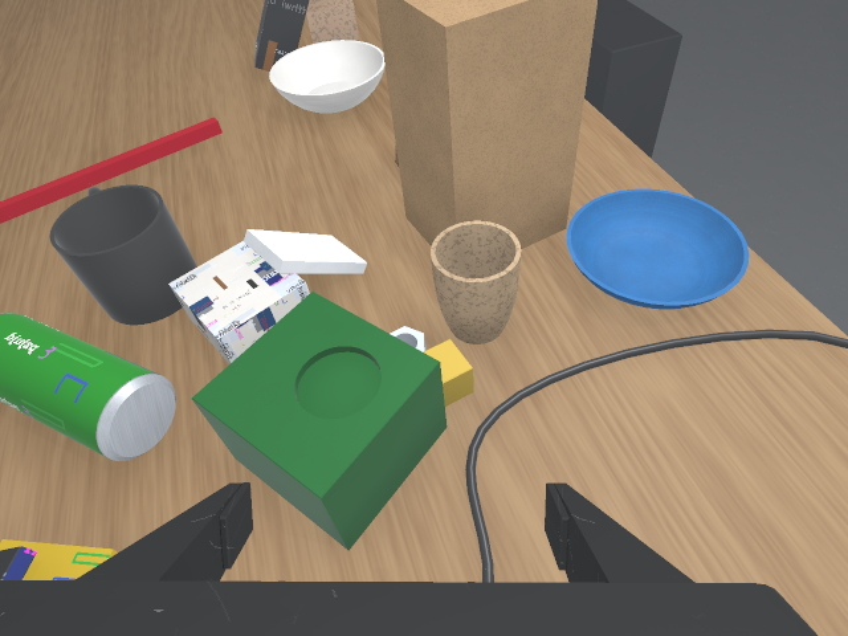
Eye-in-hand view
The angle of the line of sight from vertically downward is 41°.
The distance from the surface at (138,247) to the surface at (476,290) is 225 mm.
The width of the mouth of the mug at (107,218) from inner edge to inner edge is 70 mm.
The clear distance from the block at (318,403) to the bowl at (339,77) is 292 mm.
